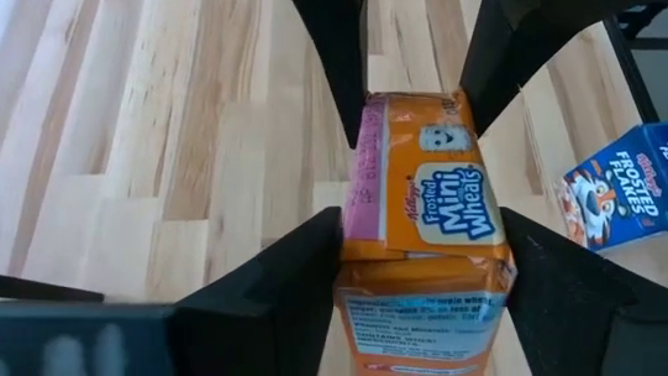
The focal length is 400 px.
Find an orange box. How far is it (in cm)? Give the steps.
Pixel: (425, 278)
Opposite edges: (345, 234), (503, 232)
Span in pixels = √((503 - 345)² + (234 - 232)²) = 158 px
Physical span ≈ 3.5 cm
Depth = focal length · physical span / span in pixels = 400 · 3.5 / 158 = 8.9 cm
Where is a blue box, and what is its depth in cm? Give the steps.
Pixel: (642, 191)
Opposite edges: (628, 132), (653, 234)
Span in pixels = √((653 - 628)² + (234 - 132)²) = 105 px
Physical span ≈ 7.6 cm
Depth = focal length · physical span / span in pixels = 400 · 7.6 / 105 = 29.0 cm
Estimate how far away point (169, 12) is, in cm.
42.6
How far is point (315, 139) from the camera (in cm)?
38.6
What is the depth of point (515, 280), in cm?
9.0
